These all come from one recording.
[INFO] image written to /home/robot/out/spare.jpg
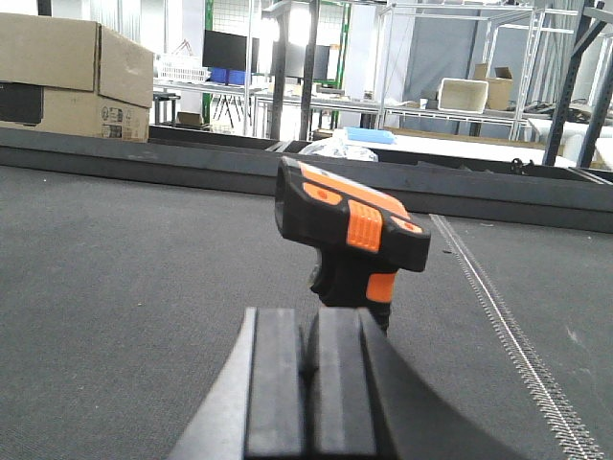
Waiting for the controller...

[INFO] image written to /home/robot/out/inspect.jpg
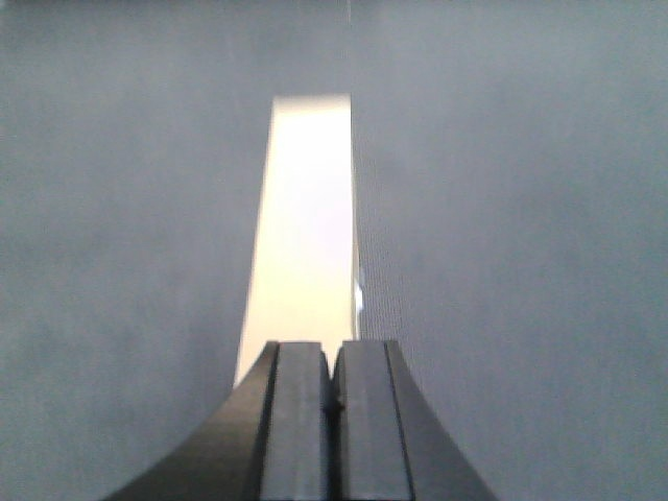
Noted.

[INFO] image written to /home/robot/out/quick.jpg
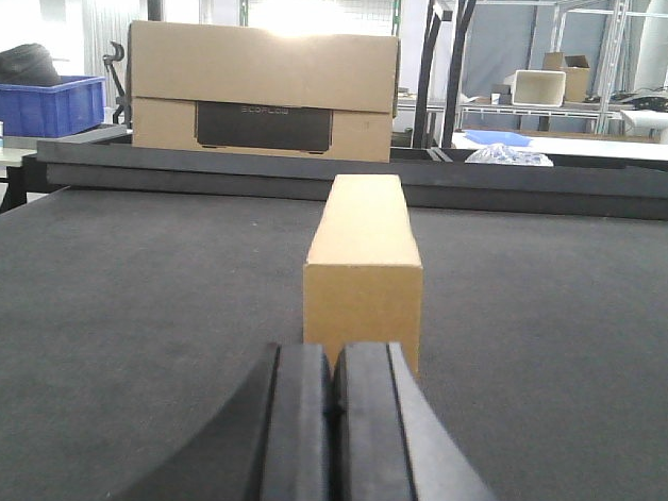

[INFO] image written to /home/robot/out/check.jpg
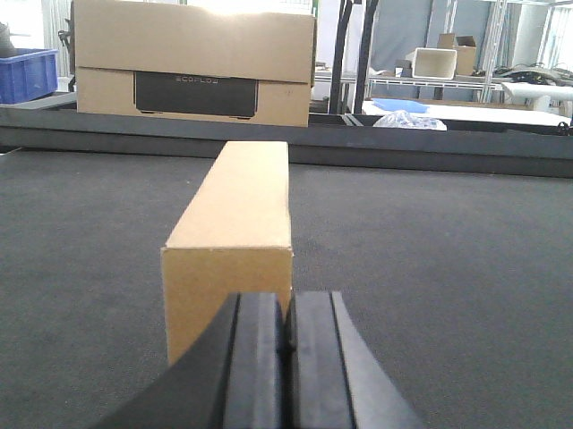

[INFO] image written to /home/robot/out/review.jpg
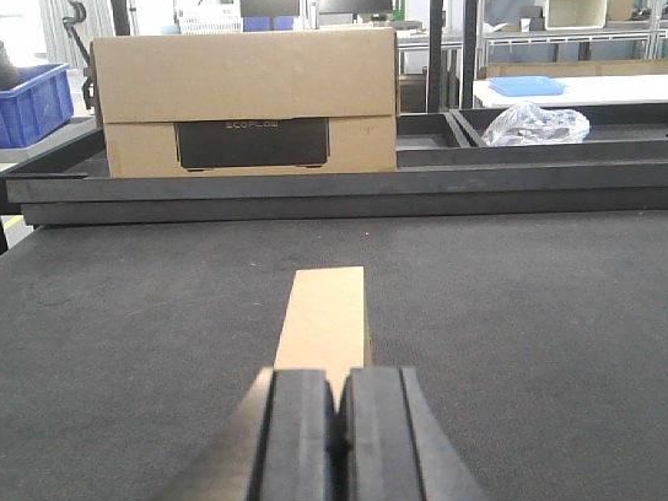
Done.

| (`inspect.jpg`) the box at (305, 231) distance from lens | 11.1in |
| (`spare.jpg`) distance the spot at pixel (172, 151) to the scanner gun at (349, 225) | 28.3in |
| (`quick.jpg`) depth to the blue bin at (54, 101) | 56.8in |
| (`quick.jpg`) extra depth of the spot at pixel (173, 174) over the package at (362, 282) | 26.8in |
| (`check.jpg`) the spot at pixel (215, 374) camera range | 3.2in |
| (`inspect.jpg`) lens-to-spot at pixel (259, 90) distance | 25.0in |
